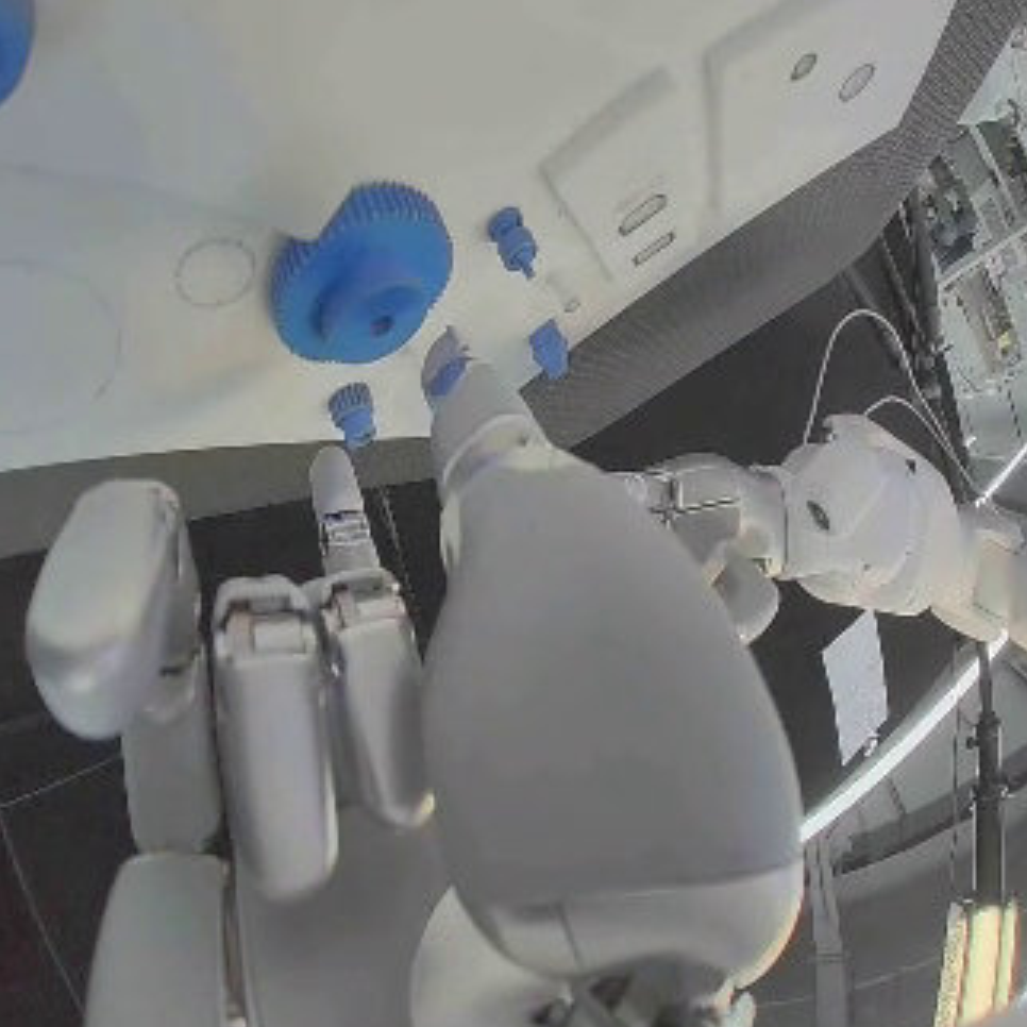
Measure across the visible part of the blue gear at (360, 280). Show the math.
Physical size ≈ 5.8 cm
Edge pixels: (284, 339), (440, 218)
Size in pixels = √((440 − 284)² + (339 − 218)²) = 197 px
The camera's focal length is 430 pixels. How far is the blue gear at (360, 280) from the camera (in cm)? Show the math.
Distance from the camera = focal length × physical size ÷ size in pixels = 430 × 5.8 ÷ 197 = 12.7 cm
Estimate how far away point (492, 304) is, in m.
0.20
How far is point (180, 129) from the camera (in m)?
0.06
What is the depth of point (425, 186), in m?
0.12
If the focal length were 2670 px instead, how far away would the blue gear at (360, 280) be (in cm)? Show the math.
Distance from the camera = focal length × physical size ÷ size in pixels = 2670 × 5.8 ÷ 197 = 78.6 cm
